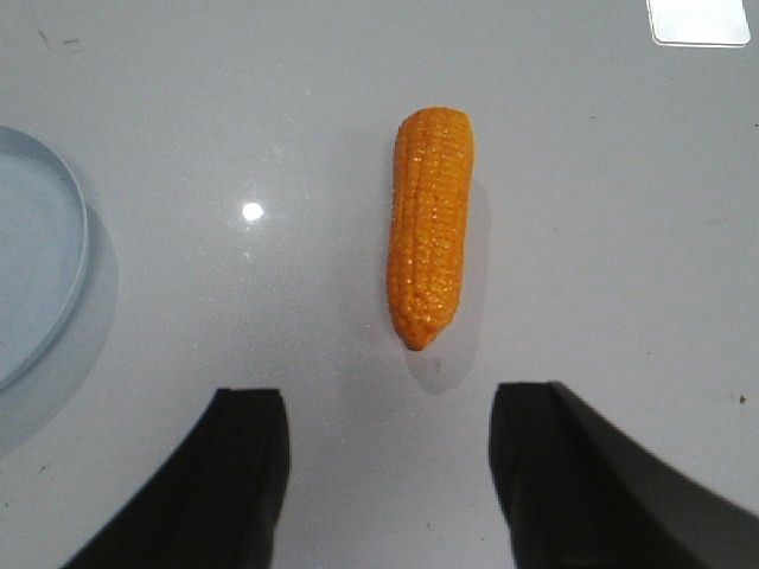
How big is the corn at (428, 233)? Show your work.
Real size: about 13.1 cm
Edge pixels: (421, 349), (437, 108)
Size in the image = sqrt((437 - 421)^2 + (349 - 108)^2) = 242 px
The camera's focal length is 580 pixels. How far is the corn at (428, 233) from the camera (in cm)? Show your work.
Distance from the camera = focal length * real size / size in the image = 580 * 13.1 / 242 = 31.4 cm
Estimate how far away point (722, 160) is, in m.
0.352
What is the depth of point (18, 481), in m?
0.283
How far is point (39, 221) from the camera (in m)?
0.342
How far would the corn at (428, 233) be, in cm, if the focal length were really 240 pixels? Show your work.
Distance from the camera = focal length * real size / size in the image = 240 * 13.1 / 242 = 13.0 cm
